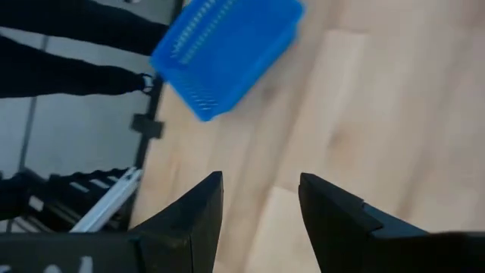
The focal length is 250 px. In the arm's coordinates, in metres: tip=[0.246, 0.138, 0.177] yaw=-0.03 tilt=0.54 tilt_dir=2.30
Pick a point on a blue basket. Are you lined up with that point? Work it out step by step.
Blue basket: at (228, 37)
Going straight down, the gripper lands at: (313, 158)
Offset right in the picture: about -0.105 m
Offset up in the picture: about 0.155 m
Picture right, in the arm's axes = (cos(yaw), sin(yaw)) = (cos(-0.03), sin(-0.03)) = (1.000, -0.030)
Picture up, in the arm's axes = (-sin(yaw), cos(yaw)) = (0.030, 1.000)
Move = offset right * picture right + offset up * picture up = -0.105 * (1.000, -0.030) + 0.155 * (0.030, 1.000) = (-0.100, 0.158) m
Goal = tip + move = (0.246, 0.138) + (-0.100, 0.158) = (0.146, 0.296) m
Distance to move = sqrt((-0.100)^2 + 0.158^2) = 0.187 m
Lined up (within 0.02 m)? 0.187 >= 0.02, so no
